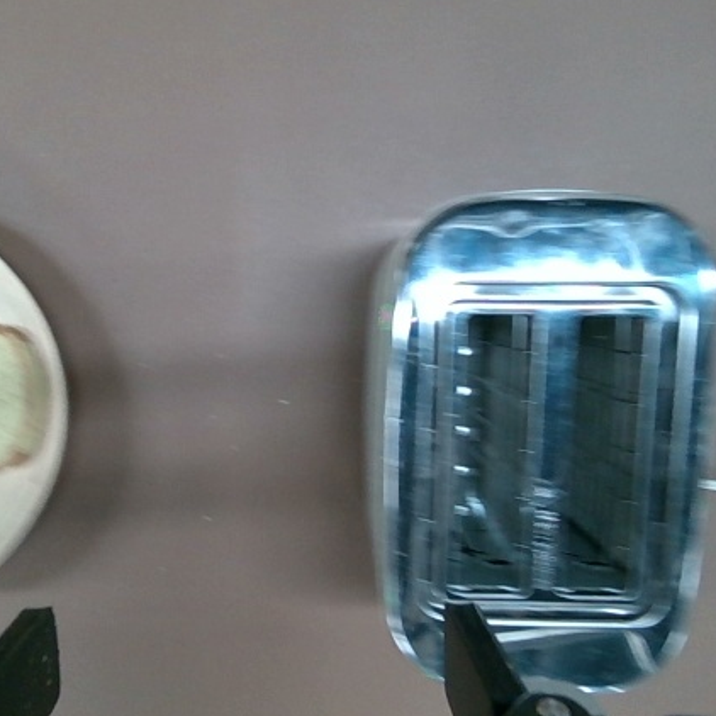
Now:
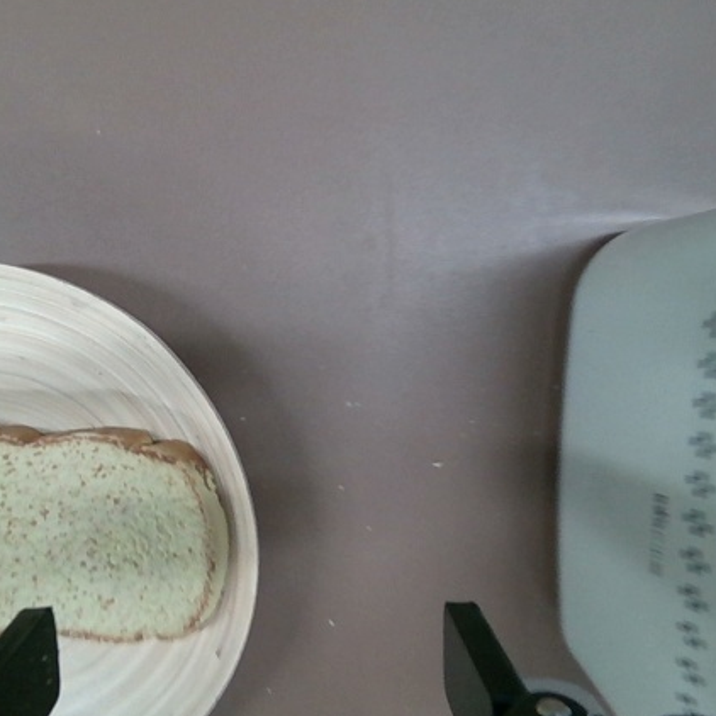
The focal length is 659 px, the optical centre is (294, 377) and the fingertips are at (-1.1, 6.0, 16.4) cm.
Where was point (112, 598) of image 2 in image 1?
out of view
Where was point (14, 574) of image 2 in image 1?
out of view
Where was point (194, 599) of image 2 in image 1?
[16, 432]
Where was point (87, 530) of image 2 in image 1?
out of view
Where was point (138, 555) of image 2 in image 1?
out of view
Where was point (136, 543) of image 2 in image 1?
out of view
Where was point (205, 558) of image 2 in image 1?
[25, 400]
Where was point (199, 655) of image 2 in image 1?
[19, 482]
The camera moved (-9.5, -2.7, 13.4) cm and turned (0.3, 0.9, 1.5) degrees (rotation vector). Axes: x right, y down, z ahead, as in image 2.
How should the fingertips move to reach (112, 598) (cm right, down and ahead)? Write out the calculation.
Match in image 1: out of view, so can't triangulate
Estimated depth ≈ 33.8 cm
Right of the camera = (x - centre x) × depth / focal length = (112 - 294) × 33.8 / 659 = -9.3 cm
Down from the camera = (y - centre y) × depth / focal length = (598 - 377) × 33.8 / 659 = 11.3 cm
Offset = (right, down, depth) - fingertips = (-9.3, 11.3, 33.8) - (-1.1, 6.0, 16.4) = (-8.2, 5.3, 17.4) cm
Is that point where the fingertips would close? no
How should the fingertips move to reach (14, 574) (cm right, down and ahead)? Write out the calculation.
Match in image 1: out of view, so can't triangulate
Estimated depth ≈ 34.8 cm
Right of the camera = (x - centre x) × depth / focal length = (14 - 294) × 34.8 / 659 = -14.8 cm
Down from the camera = (y - centre y) × depth / focal length = (574 - 377) × 34.8 / 659 = 10.4 cm
Offset = (right, down, depth) - fingertips = (-14.8, 10.4, 34.8) - (-1.1, 6.0, 16.4) = (-13.7, 4.4, 18.4) cm
Is that point where the fingertips would close? no
